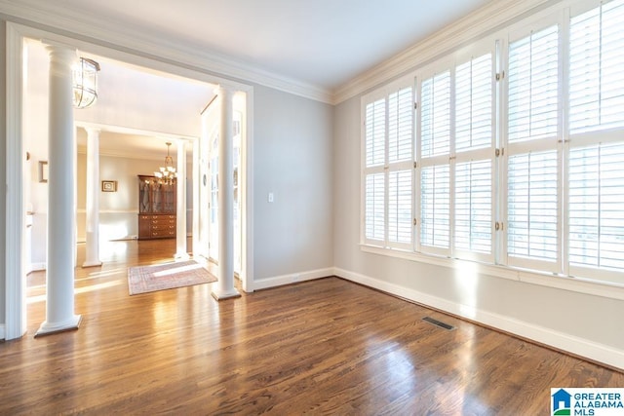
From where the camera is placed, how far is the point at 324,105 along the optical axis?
4.05 metres

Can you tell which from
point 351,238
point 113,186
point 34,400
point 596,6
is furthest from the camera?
point 113,186

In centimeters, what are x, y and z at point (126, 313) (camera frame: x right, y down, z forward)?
(-189, 107, 272)

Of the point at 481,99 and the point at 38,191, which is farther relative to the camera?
the point at 38,191

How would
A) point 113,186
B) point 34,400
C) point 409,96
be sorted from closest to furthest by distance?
1. point 34,400
2. point 409,96
3. point 113,186

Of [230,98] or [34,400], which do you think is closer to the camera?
[34,400]

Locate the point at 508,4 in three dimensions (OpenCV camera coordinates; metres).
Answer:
(1.63, -1.69, 2.22)

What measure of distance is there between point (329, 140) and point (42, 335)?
3.77 meters

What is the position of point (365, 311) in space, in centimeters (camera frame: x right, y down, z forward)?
(55, 107, 277)

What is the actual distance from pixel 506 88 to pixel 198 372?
3.22 m

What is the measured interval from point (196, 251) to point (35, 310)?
3.02m

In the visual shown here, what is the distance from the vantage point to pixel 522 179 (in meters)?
2.20

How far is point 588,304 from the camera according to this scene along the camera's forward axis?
1.89 metres

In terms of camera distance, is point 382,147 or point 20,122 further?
point 382,147

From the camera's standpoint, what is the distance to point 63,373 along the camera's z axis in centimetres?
172

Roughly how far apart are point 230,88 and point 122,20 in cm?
111

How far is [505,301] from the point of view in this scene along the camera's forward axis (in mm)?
2303

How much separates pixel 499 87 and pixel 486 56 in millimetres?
341

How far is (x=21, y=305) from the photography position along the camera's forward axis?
2.20m

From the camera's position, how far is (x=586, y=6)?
6.17ft

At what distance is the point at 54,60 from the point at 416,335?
12.8 feet

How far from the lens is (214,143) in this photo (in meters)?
4.93

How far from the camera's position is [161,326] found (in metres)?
2.42
